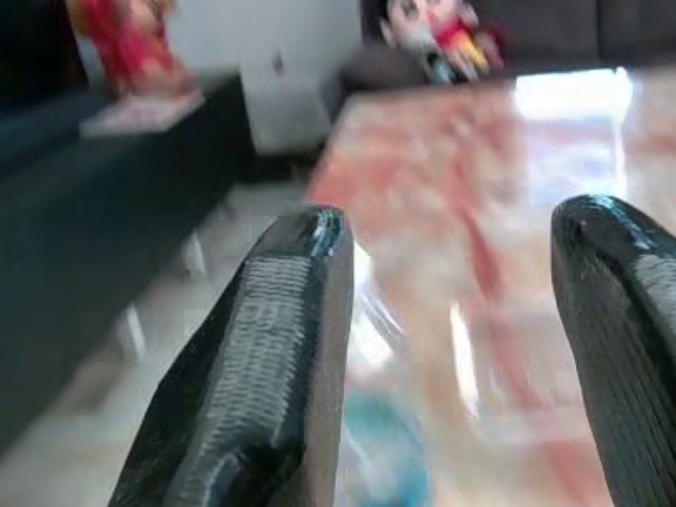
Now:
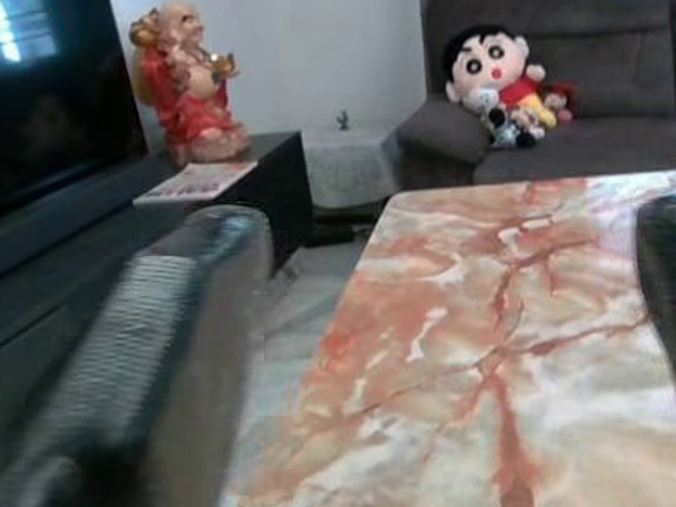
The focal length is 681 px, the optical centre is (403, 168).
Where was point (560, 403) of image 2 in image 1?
[513, 231]
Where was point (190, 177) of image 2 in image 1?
[134, 109]
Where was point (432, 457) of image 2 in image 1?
[414, 269]
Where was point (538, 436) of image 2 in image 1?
[498, 251]
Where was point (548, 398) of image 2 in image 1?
[504, 229]
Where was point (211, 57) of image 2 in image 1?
out of view
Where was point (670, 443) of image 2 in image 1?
hidden
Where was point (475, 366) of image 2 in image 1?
[442, 214]
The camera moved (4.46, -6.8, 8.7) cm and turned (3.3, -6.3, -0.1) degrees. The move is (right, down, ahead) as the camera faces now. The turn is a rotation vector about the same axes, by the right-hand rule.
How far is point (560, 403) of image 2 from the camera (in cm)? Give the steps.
Same point in image 1: (513, 231)
Lens distortion: small
With the camera's turn undone = (513, 231) rotated by (-3.3, 6.3, 0.1) degrees = (593, 273)
Disparity in y = 273 − 403 = -130 px
Pixels from centre = 273 − 168 = 105 px
Depth = (focal length × move down − pixels from centre × move ahead) ÷ disparity = (681 × (-6.8) − 105 × 8.7) ÷ (-130) = (-4630.8 − 913.5) ÷ (-130) = -5544.3 ÷ (-130) = 42.6 cm
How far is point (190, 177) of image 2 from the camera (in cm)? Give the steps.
Same point in image 1: (134, 109)
Lens distortion: small
With the camera's turn undone = (134, 109) rotated by (-3.3, 6.3, 0.1) degrees = (218, 149)
Disparity in x = 218 − 190 = 28 px
Pixels from centre = 218 − 403 = -185 px
Depth = (focal length × move right − pixels from centre × move ahead) ÷ disparity = (681 × 4.46 − (-185) × 8.7) ÷ 28 = (3037.26 − (-1609.5)) ÷ 28 = 4646.76 ÷ 28 = 166.0 cm
